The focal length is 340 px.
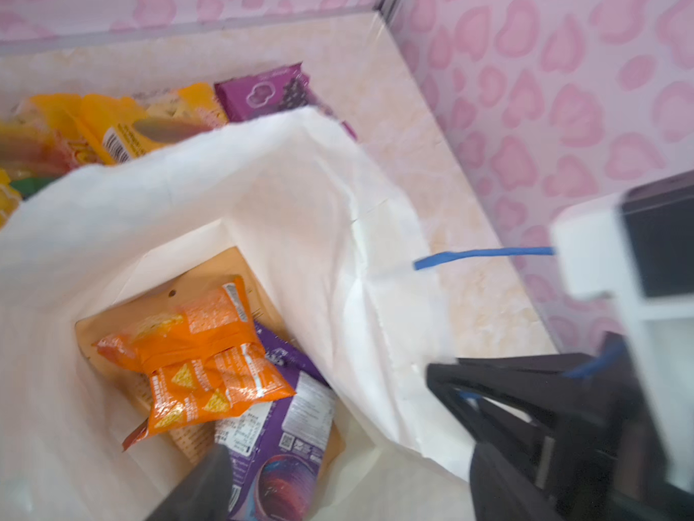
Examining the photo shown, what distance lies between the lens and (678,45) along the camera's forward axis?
379 millimetres

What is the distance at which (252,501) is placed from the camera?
0.948ft

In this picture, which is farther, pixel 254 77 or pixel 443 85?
pixel 443 85

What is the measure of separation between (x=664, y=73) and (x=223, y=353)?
1.833ft

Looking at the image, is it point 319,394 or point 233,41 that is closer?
point 319,394

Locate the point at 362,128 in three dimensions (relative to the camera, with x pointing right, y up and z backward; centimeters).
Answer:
(2.5, 20.0, -55.9)

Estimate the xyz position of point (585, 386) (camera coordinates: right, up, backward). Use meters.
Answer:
(0.102, -0.050, -0.143)

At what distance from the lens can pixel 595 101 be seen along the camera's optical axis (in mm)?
461

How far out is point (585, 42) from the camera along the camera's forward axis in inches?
17.64

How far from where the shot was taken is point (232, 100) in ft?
1.37

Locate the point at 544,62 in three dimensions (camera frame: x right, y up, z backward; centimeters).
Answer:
(28.5, 26.6, -49.6)

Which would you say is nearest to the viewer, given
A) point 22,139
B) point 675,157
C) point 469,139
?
point 22,139

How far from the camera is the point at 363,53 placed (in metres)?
0.61

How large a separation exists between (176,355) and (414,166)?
1.463ft

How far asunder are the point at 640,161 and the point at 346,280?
45.0 cm

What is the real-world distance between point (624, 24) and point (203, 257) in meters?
0.55

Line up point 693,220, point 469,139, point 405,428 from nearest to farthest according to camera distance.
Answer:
point 693,220
point 405,428
point 469,139

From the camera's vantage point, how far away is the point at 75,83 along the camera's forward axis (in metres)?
0.43

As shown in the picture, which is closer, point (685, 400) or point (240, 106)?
point (685, 400)

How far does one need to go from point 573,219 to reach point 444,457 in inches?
6.60

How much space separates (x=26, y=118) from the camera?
0.34 meters

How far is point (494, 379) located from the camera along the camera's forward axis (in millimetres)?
165

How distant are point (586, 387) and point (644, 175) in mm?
445
